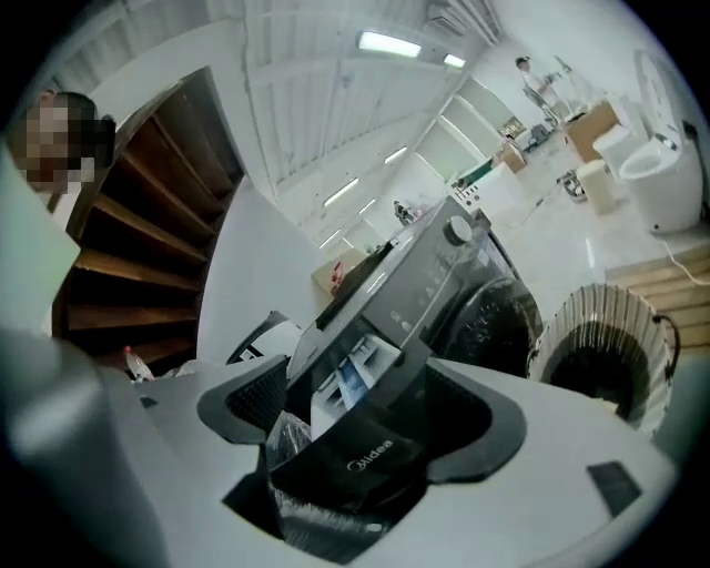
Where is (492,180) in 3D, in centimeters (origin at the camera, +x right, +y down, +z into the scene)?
(218.6, -161.8, 202.7)

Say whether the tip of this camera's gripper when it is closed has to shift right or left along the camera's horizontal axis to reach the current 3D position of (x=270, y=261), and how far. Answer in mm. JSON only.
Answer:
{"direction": "left", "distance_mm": 833}

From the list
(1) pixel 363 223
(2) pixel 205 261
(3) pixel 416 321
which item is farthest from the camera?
(1) pixel 363 223

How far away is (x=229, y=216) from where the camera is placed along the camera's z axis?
55.89 inches

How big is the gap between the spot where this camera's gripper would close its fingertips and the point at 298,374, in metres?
0.187

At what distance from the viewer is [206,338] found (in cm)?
122.1

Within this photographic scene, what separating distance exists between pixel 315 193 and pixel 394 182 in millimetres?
4340

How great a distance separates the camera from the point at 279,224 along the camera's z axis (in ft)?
5.318

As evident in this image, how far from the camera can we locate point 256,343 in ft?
3.051

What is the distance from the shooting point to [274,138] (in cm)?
149.6

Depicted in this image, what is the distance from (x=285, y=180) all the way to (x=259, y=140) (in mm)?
1149

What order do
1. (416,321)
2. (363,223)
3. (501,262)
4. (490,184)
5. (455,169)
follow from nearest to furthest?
(416,321) < (501,262) < (490,184) < (455,169) < (363,223)

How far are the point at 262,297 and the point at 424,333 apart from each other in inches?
61.09

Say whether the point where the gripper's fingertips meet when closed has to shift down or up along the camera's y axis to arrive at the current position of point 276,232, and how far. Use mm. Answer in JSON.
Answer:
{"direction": "up", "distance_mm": 549}

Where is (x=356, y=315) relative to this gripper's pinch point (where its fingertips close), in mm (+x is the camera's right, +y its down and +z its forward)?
(8, 3, 158)

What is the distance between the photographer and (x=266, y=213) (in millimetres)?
1589

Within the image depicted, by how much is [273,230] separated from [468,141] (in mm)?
5906

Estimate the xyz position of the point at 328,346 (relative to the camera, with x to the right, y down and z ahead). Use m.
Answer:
(-0.042, 0.103, 0.251)

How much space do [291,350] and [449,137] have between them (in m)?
6.651

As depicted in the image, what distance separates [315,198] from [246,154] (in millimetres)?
2403

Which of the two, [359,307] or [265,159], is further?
[265,159]

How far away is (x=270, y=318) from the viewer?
1.089m

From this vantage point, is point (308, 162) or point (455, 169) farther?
point (455, 169)

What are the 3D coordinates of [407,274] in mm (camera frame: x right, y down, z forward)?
(92, -11, 292)

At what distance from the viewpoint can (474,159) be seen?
3.921 metres

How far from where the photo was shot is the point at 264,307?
145.4 cm

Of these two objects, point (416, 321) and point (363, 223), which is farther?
point (363, 223)
